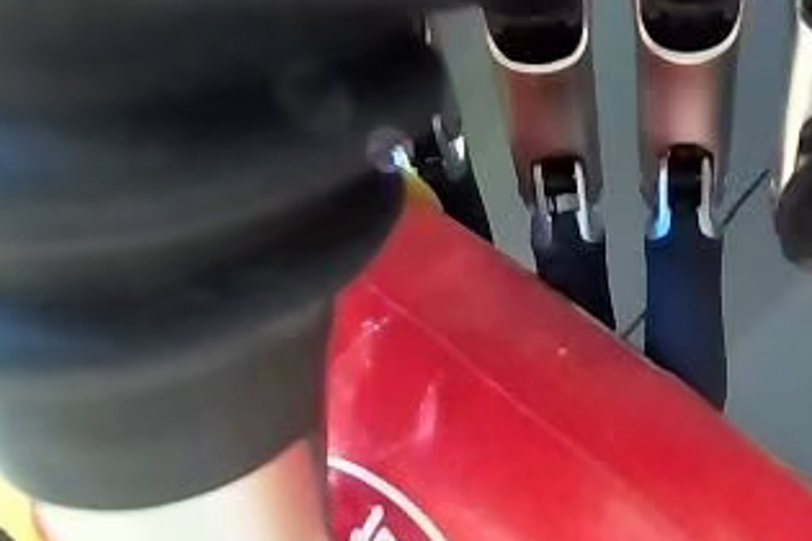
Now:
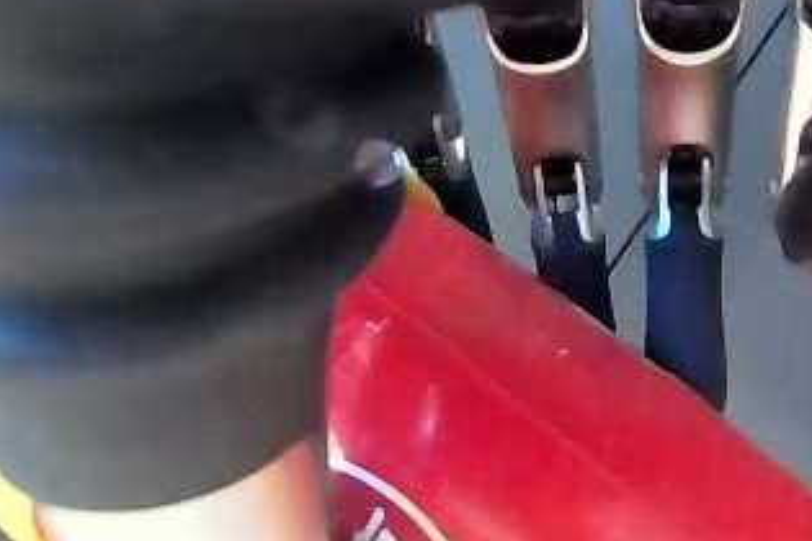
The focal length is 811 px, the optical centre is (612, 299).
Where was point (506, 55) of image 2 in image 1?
on the gripper
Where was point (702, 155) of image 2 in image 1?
on the gripper
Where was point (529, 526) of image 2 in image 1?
moved
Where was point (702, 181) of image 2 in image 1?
on the gripper
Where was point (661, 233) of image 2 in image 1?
on the gripper
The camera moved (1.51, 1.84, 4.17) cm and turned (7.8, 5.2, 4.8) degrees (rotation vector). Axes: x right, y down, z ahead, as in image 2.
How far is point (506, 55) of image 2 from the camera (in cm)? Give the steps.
In image 1: it moves with the camera, so can't triangulate
Depth ≈ 14.1 cm
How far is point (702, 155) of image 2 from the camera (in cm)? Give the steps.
In image 1: it moves with the camera, so can't triangulate
Depth ≈ 14.4 cm
